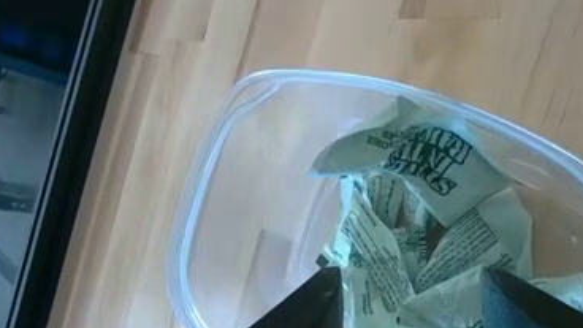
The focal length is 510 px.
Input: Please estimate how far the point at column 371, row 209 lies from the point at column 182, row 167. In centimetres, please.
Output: 16.7 cm.
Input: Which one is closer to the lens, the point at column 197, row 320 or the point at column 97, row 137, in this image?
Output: The point at column 197, row 320.
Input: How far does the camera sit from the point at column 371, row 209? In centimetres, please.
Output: 13.6 cm.
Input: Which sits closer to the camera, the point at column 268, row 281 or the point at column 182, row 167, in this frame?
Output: The point at column 268, row 281.
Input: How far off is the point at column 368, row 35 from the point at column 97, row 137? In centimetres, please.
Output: 22.7 cm.
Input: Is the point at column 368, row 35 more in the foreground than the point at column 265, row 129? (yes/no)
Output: Yes.
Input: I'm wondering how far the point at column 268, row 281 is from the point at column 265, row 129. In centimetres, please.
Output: 6.9 cm.
